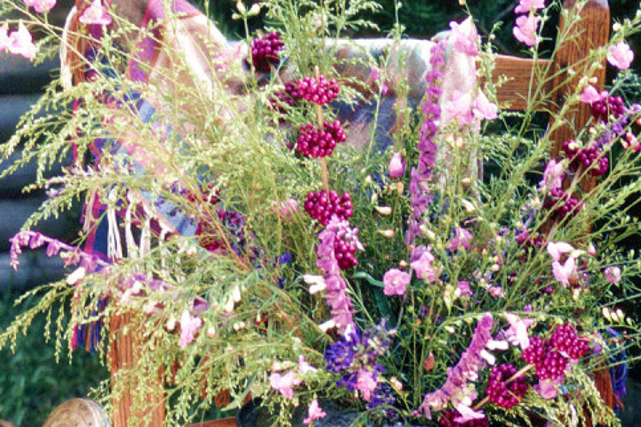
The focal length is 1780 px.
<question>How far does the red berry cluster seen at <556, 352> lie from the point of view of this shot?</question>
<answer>118.1 cm.</answer>
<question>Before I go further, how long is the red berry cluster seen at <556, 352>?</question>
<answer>4.1 cm.</answer>
